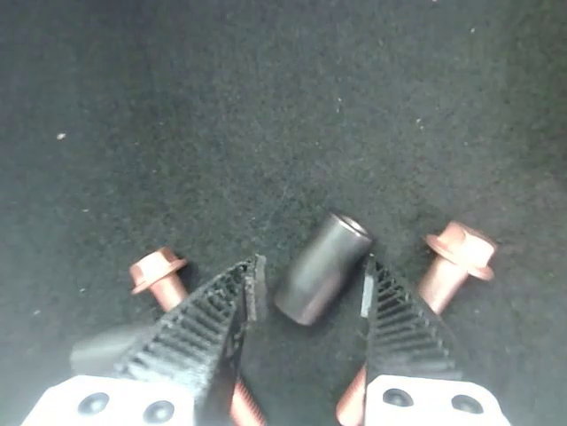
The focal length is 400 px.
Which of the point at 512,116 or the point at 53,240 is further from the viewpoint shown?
the point at 53,240

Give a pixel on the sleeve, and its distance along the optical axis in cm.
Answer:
[320, 264], 12.4 cm

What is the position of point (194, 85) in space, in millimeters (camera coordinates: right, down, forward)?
(-31, -44, 147)

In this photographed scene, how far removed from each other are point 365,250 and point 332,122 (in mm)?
43

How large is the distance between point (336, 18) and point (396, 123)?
39 mm

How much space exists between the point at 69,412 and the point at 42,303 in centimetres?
12.8

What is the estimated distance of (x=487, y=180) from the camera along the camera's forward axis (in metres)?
0.120

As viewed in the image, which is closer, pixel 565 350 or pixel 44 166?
pixel 565 350

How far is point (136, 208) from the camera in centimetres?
15.9

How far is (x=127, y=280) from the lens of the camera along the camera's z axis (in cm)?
16.3

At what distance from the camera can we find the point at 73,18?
0.162 metres

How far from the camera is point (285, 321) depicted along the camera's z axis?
142 millimetres

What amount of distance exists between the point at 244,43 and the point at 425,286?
0.327 feet

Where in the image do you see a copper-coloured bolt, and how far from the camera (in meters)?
(454,260), 0.112 meters

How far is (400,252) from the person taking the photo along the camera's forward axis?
128 millimetres

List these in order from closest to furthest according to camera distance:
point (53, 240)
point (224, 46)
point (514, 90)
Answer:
point (514, 90), point (224, 46), point (53, 240)

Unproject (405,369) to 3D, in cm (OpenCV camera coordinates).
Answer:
(2.6, 3.4, 8.4)

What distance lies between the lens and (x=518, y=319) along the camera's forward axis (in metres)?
0.120

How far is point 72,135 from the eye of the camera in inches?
6.56
